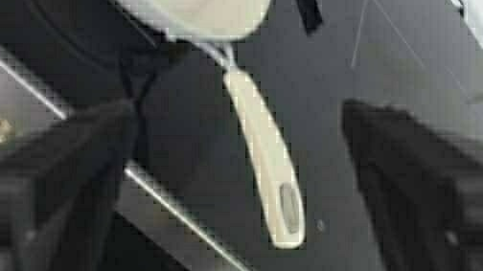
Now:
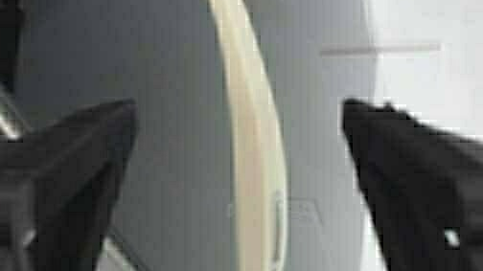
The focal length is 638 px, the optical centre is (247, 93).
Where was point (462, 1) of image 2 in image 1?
out of view
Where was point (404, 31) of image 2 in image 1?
out of view
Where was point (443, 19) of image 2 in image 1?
out of view
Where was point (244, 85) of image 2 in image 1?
[249, 125]
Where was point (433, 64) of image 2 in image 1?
out of view
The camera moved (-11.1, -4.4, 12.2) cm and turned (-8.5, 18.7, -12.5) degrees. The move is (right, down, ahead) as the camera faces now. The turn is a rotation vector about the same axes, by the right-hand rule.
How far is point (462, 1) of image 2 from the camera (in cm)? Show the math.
Match in image 1: out of view, so can't triangulate
Estimated depth ≈ 92.2 cm
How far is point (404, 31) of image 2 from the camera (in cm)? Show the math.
Match in image 1: out of view, so can't triangulate
Estimated depth ≈ 98.8 cm
